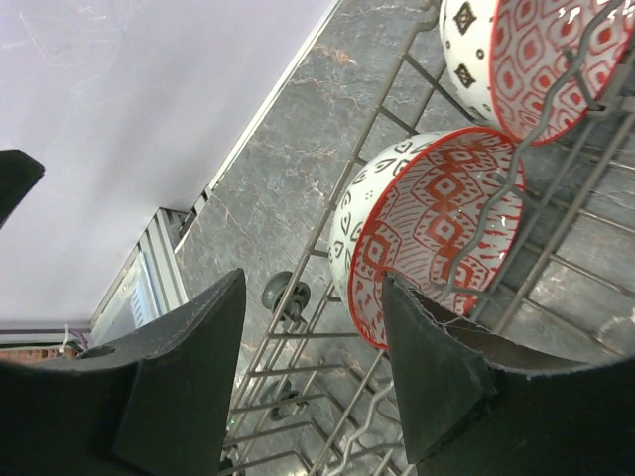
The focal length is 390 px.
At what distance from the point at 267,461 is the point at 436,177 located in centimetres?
28.0

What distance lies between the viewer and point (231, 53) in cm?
44.6

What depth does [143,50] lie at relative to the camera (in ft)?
1.326

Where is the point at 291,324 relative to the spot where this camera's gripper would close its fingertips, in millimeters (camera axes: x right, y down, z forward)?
(-14, 36, 90)

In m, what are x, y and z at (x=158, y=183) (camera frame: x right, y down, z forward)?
(-0.221, -0.077, 0.535)

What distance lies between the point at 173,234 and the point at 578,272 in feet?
1.580

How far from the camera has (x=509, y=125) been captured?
179 millimetres

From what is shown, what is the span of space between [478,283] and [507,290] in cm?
1.8

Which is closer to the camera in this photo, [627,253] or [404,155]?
[404,155]

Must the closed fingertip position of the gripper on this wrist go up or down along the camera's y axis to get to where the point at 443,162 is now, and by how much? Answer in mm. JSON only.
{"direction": "up", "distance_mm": 55}

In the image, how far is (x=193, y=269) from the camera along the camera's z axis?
476mm

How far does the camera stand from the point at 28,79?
0.379 metres

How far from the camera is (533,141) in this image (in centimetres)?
17.8

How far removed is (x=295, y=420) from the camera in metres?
0.327

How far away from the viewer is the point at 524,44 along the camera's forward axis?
0.211m

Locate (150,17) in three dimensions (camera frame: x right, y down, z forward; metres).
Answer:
(-0.168, -0.223, 0.385)

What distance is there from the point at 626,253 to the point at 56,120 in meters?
0.514

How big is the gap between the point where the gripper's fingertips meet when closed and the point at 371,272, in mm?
51

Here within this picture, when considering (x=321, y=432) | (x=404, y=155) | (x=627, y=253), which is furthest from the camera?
(x=321, y=432)

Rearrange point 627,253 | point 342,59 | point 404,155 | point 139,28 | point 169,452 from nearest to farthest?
point 169,452, point 404,155, point 627,253, point 342,59, point 139,28

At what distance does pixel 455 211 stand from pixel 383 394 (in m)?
0.145

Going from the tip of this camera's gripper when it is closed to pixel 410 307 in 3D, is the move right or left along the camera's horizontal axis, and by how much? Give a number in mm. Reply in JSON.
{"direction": "right", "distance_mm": 27}

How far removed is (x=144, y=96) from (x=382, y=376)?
39.3 centimetres

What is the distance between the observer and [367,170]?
0.171 meters

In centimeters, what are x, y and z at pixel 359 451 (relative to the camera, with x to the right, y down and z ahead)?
(3.0, 14.9, 27.0)

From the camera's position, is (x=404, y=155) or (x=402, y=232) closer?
(x=404, y=155)

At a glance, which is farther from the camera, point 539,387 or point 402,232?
point 402,232
